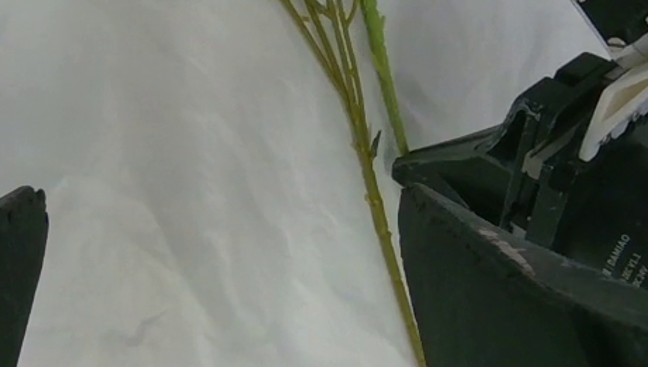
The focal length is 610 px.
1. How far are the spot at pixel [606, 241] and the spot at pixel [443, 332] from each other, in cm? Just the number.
14.0
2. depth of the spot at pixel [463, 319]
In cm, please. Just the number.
11.5
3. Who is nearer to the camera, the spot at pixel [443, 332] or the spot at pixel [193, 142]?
spot at pixel [443, 332]
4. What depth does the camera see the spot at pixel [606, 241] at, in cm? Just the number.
24.0
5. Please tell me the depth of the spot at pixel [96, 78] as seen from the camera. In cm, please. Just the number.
26.3
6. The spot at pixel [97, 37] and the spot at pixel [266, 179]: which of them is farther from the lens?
spot at pixel [266, 179]
